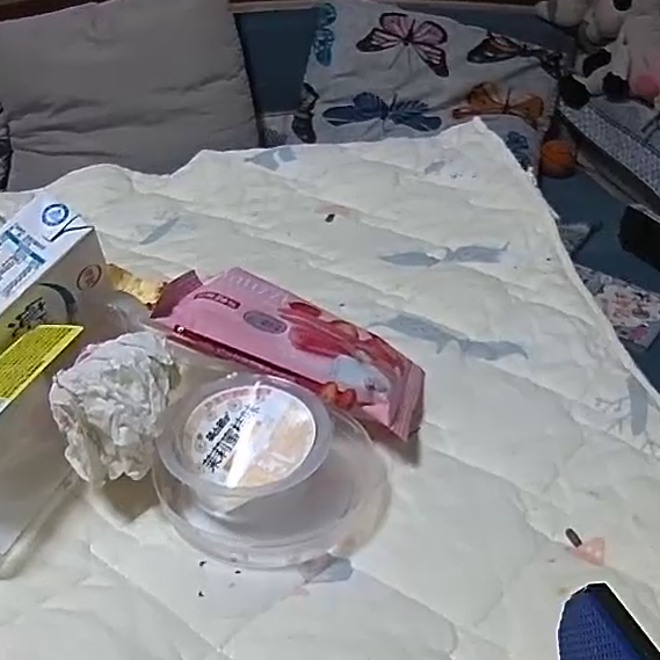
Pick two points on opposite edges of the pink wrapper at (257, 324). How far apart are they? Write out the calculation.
Real span ≈ 13.5 cm
Opposite edges: (168, 285), (421, 398)
Span in pixels = √((421 − 168)² + (398 − 285)²) = 277 px
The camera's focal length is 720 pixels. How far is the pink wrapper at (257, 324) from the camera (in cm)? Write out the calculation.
Depth = focal length × real span / span in pixels = 720 × 13.5 / 277 = 35.1 cm
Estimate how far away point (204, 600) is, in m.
0.264
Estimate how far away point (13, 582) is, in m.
0.273
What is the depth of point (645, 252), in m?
1.120
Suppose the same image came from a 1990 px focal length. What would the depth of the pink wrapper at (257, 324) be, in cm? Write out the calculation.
Depth = focal length × real span / span in pixels = 1990 × 13.5 / 277 = 97.0 cm
